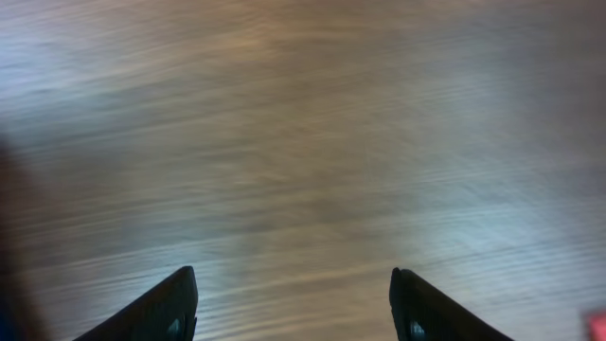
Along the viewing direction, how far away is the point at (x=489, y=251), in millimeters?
174 millimeters.
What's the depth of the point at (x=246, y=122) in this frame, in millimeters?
153 millimeters.
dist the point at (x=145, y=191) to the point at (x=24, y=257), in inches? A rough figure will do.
3 inches.
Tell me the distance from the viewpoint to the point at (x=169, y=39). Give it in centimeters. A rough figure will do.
14 centimeters.
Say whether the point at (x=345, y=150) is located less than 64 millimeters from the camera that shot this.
No.
